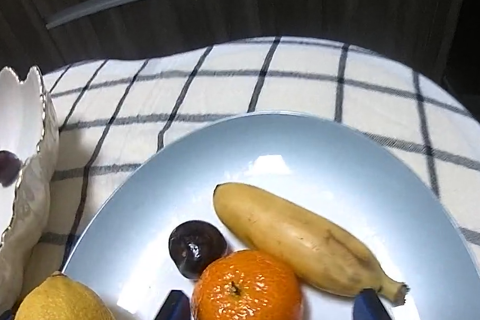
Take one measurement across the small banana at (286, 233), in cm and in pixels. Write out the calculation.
Physical span ≈ 10.8 cm
Edges: (214, 192), (403, 300)
Span in pixels = sqrt((403 - 214)^2 + (300 - 192)^2) = 218 px
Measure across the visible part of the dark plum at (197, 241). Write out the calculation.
Physical span ≈ 2.7 cm
Edges: (175, 263), (215, 226)
Span in pixels = sqrt((215 - 175)^2 + (263 - 226)^2) = 54 px
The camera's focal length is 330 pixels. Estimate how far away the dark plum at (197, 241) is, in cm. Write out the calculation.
Distance from the camera = focal length * physical span / span in pixels = 330 * 2.7 / 54 = 16.5 cm
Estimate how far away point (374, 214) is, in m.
0.167
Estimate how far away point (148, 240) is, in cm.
17.7
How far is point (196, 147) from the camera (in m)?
0.190
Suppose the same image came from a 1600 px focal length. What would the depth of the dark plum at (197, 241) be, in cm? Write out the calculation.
Distance from the camera = focal length * physical span / span in pixels = 1600 * 2.7 / 54 = 80.0 cm
